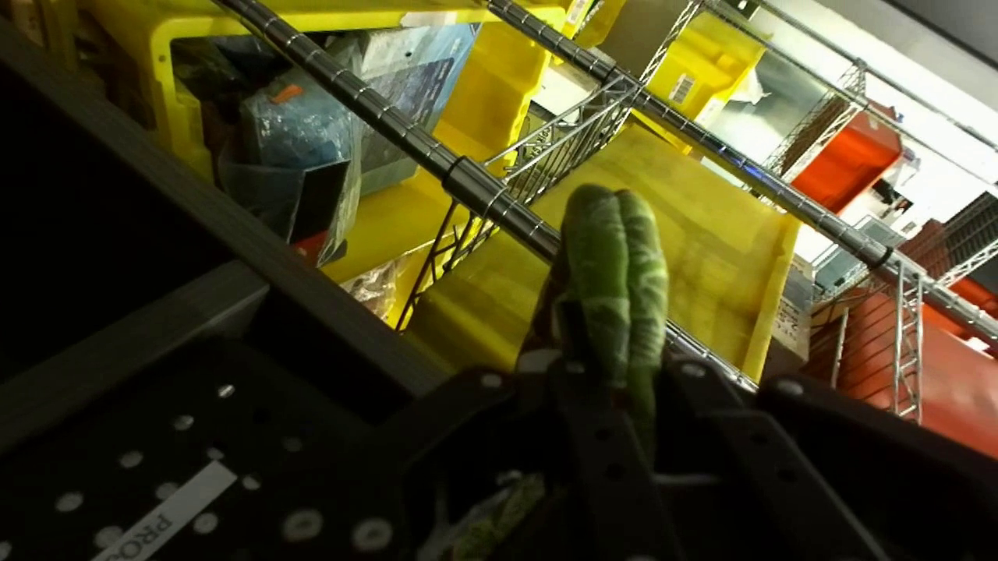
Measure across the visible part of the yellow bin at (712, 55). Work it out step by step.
True size: about 24.6 cm
Opposite edges: (672, 44), (736, 89)
Size in the image = sqrt((736 - 672)^2 + (89 - 44)^2) = 78 px
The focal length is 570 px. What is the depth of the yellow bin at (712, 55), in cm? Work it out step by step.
Distance = focal length * true size / size in the image = 570 * 24.6 / 78 = 179.8 cm
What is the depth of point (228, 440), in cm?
22.8
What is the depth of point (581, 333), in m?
0.14
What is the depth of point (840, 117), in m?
1.73
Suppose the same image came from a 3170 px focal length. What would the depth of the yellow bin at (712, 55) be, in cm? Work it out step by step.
Distance = focal length * true size / size in the image = 3170 * 24.6 / 78 = 999.8 cm
